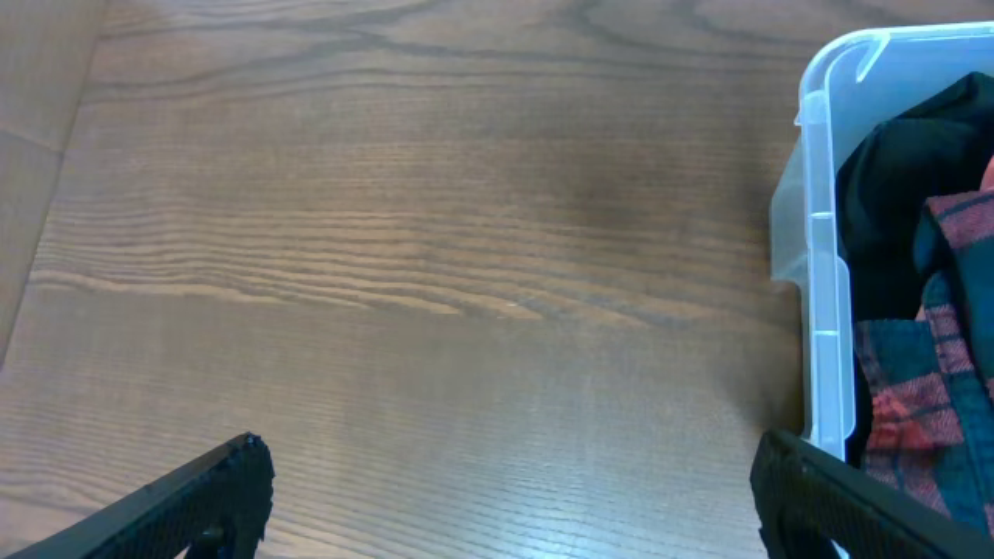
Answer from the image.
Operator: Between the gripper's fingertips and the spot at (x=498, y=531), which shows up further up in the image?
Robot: the gripper's fingertips
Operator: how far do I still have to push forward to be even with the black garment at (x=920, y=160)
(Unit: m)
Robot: 0.175
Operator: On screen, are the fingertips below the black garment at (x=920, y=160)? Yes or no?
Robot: yes
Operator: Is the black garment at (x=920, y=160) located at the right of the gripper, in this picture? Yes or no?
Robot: yes
